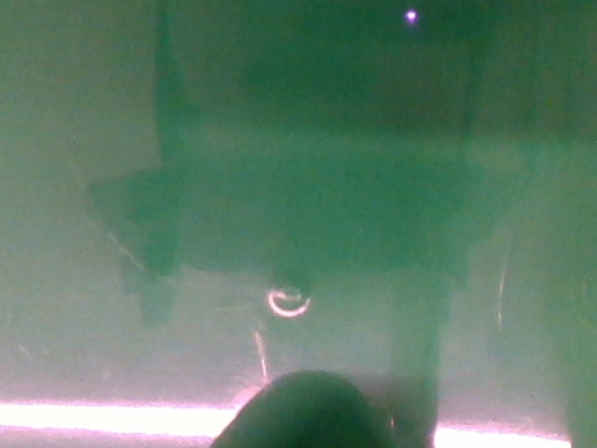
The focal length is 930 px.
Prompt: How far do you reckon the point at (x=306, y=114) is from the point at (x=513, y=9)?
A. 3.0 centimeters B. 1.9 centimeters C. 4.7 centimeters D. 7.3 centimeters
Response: C.

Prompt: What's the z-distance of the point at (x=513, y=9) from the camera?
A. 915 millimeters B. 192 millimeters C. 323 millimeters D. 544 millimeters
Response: B.

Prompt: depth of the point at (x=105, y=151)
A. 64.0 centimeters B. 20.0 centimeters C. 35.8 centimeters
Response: B.

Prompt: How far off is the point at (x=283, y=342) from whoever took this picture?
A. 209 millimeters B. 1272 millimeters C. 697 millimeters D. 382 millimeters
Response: A.

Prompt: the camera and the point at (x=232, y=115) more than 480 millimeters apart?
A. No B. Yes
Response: A.

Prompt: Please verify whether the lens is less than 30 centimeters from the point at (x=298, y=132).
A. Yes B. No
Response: A.

